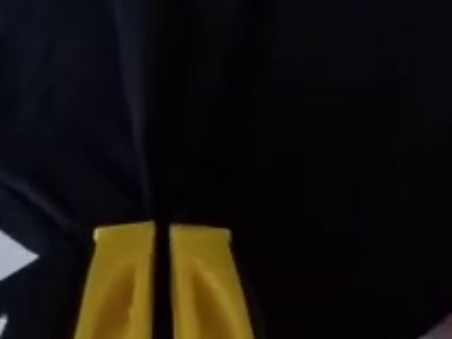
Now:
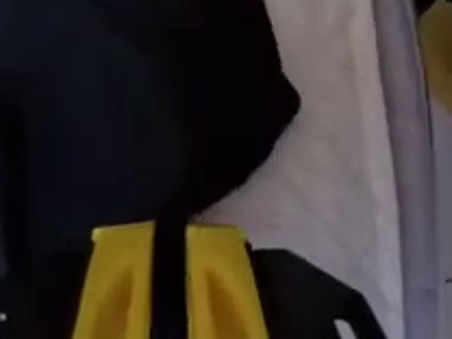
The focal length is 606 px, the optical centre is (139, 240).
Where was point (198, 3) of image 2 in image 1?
out of view
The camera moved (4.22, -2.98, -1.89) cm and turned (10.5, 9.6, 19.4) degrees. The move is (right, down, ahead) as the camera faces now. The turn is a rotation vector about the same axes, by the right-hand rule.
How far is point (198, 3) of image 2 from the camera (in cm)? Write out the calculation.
Same point in image 1: out of view, so can't triangulate
Depth: about 21.0 cm
